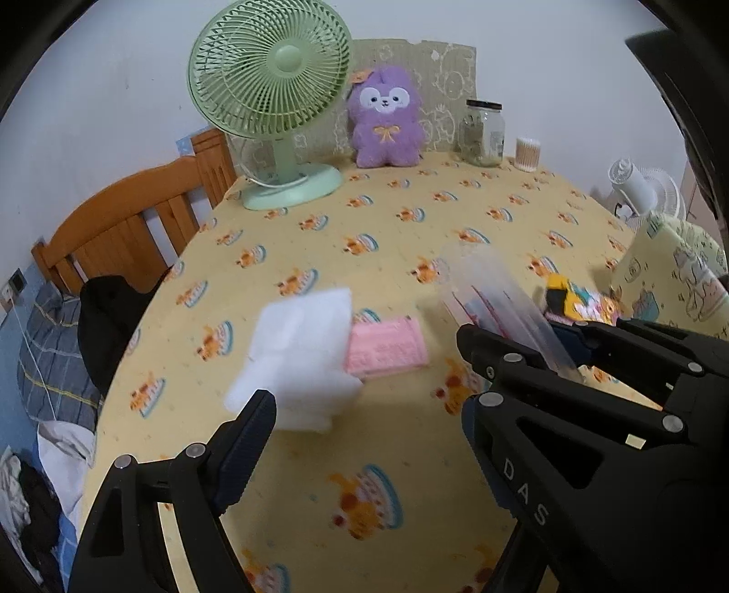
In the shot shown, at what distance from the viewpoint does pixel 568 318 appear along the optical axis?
0.16 metres

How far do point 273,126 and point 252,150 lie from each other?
0.30 m

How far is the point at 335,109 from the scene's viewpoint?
1.516 ft

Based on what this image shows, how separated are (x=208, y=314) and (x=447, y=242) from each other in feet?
0.78

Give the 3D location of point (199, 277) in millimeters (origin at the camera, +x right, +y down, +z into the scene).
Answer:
(-184, -45, 266)

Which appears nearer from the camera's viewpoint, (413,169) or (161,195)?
(413,169)

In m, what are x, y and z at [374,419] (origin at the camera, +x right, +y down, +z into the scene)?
(0.004, 0.056, 0.150)

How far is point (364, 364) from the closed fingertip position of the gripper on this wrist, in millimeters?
37

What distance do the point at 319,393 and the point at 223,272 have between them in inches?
8.17

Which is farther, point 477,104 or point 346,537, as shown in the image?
point 477,104

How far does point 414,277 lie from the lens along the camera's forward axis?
0.23m

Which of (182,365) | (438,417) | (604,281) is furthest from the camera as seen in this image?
(604,281)

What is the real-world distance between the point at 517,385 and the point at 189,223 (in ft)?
2.40

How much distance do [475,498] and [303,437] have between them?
0.10m

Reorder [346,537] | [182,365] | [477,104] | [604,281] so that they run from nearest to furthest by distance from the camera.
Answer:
[346,537] → [182,365] → [604,281] → [477,104]

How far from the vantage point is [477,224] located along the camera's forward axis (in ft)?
0.96

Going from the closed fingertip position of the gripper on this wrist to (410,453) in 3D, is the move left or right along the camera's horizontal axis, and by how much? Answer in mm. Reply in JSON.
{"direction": "right", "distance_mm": 23}

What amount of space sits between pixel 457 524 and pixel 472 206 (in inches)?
13.53

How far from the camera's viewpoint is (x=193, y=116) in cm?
40.0

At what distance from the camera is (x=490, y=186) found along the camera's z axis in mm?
383

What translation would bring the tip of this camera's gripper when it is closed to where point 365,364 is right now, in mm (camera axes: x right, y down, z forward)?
(-1, -7, 36)

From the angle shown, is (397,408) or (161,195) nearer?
(397,408)

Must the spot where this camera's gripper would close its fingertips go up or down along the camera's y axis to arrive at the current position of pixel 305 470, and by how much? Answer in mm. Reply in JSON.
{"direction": "down", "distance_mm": 45}

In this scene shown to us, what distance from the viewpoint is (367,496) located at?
120 mm

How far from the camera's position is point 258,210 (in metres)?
0.38

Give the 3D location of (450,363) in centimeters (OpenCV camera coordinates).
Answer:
(5.2, 2.8, 17.1)

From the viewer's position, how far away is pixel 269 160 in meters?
0.52
